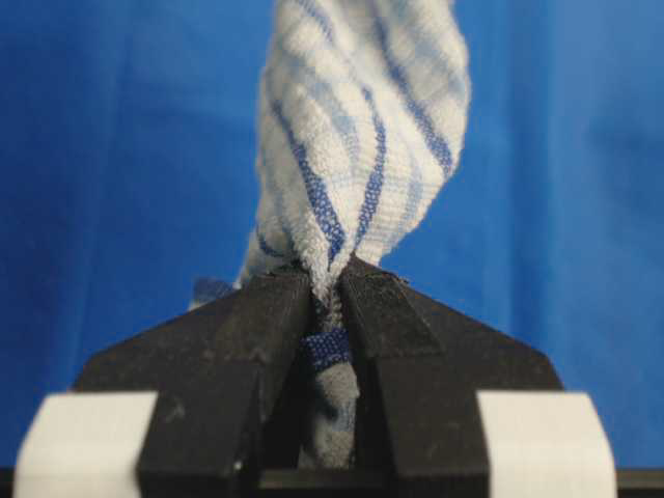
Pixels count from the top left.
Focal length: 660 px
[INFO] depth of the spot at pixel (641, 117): 0.481 m
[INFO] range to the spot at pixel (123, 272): 0.451 m
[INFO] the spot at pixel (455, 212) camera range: 0.462 m
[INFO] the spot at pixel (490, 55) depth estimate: 0.494 m
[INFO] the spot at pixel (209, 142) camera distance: 0.476 m
